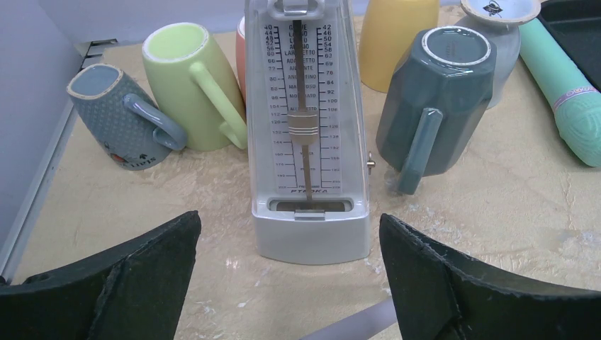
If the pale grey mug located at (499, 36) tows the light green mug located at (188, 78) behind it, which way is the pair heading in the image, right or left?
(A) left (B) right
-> B
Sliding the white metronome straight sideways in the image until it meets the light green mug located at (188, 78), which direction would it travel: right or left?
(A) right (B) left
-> B
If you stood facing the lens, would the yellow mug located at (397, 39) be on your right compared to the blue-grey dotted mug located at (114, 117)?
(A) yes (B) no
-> B
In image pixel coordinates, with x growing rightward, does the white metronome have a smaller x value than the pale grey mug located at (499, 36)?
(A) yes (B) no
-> A
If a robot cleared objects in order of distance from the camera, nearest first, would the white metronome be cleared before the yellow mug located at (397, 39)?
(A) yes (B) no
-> A
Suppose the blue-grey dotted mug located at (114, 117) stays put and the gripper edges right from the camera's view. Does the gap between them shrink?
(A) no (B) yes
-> A
